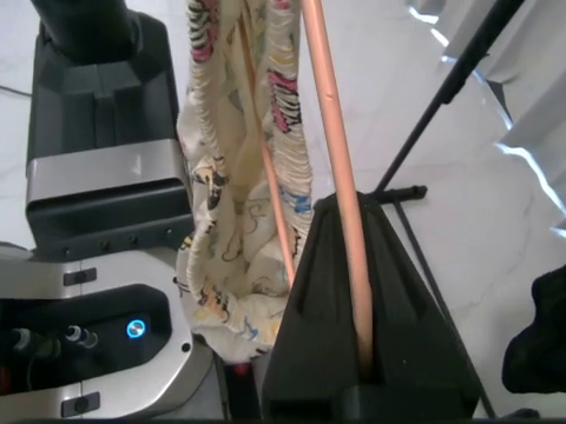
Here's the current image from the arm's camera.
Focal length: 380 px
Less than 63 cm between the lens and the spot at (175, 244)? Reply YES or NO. YES.
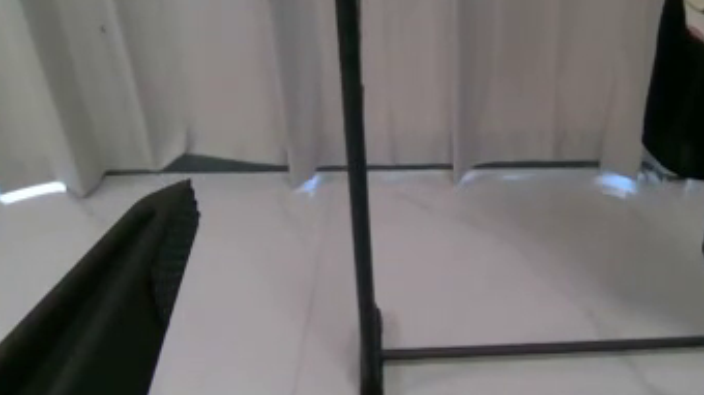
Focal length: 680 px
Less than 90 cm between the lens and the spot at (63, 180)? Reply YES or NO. NO.
